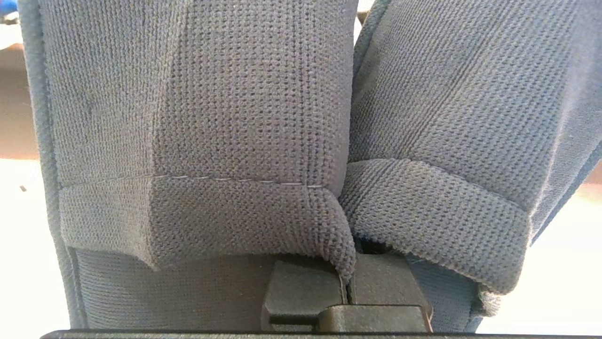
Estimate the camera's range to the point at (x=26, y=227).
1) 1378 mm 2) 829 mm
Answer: 2
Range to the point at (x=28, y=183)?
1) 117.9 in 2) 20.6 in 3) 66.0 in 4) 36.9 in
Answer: 4
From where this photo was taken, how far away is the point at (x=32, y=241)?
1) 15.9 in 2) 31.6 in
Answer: 2
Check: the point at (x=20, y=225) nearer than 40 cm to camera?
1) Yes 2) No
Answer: 2
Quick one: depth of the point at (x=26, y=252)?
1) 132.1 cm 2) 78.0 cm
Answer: 2
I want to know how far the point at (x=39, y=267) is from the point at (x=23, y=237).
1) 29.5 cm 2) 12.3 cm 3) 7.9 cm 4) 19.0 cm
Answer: 2
